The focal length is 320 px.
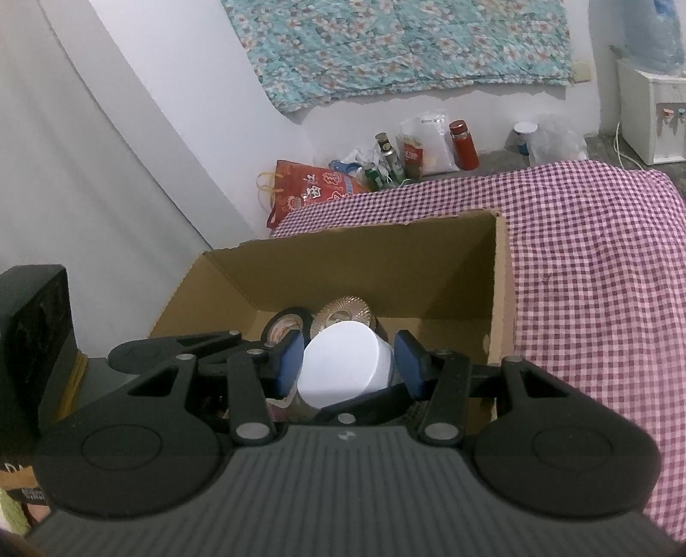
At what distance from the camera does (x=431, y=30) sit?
2.879ft

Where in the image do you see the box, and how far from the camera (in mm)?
(386, 266), 258 mm

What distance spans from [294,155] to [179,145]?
0.557 meters

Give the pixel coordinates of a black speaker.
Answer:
(34,326)

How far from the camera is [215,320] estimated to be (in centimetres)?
35.3

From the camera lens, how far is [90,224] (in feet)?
2.810

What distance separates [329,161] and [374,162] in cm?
25.3

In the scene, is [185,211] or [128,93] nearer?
[128,93]

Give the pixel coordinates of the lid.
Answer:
(345, 315)

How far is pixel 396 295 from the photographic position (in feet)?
0.913

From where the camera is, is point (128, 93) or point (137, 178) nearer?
point (128, 93)

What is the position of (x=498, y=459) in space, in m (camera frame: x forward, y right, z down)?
(0.046, 0.026, 0.033)

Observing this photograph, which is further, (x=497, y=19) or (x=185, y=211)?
(x=185, y=211)

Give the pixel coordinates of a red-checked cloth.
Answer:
[600, 279]

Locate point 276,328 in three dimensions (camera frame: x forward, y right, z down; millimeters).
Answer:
(326, -74, 55)

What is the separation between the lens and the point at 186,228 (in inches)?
47.14

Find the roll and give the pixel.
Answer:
[285, 326]

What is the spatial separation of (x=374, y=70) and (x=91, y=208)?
1.170m

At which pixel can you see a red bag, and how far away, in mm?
[313,189], 1090 mm

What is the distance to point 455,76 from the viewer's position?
3.253ft

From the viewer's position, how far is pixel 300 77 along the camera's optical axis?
1.178 m

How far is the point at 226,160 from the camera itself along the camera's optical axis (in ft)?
3.410

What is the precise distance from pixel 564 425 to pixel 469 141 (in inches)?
50.14
